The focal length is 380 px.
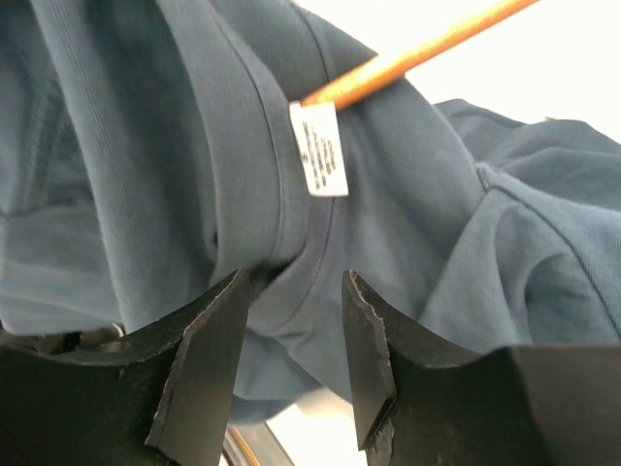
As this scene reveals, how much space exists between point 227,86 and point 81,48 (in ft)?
0.14

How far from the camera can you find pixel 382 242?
0.561 feet

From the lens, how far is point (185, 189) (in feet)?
0.46

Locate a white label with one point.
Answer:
[318,149]

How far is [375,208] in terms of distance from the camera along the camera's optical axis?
0.17m

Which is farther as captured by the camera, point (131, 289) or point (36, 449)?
point (131, 289)

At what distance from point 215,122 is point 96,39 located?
0.129ft

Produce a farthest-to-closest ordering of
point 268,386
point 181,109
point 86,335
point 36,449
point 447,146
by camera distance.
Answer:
point 86,335 → point 268,386 → point 447,146 → point 181,109 → point 36,449

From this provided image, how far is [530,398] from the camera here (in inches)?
1.24

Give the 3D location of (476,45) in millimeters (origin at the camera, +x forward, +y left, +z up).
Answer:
(410, -181, 211)

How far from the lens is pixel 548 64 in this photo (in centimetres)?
35.5

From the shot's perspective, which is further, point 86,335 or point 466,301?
point 86,335

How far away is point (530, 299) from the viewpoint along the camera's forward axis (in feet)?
0.53

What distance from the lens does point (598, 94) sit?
0.30 metres

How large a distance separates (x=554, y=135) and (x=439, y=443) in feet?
0.99

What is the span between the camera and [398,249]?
0.17 meters

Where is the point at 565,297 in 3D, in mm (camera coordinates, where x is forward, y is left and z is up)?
(152, -103, -24)
